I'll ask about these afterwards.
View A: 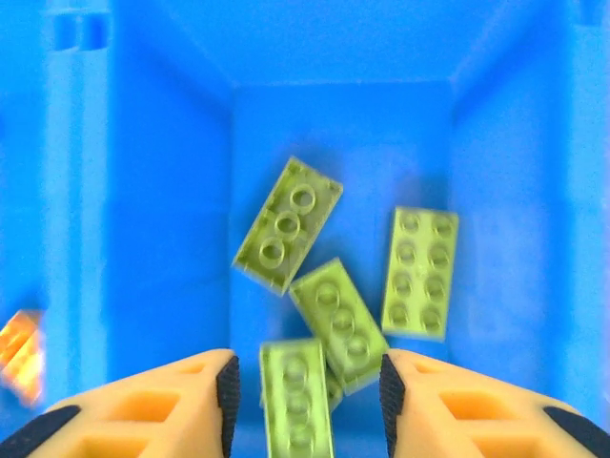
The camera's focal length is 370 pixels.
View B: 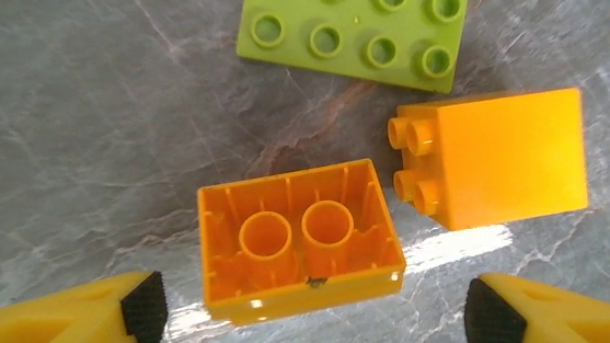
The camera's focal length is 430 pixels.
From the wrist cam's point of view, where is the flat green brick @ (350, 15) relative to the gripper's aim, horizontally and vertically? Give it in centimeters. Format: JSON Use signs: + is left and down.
{"left_cm": -0.9, "down_cm": -4.9}

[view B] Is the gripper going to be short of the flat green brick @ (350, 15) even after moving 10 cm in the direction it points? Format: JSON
{"estimate": false}

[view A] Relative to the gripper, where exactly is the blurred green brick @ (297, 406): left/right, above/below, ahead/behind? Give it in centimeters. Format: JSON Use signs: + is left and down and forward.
{"left_cm": 0.6, "down_cm": 8.6, "forward_cm": 5.6}

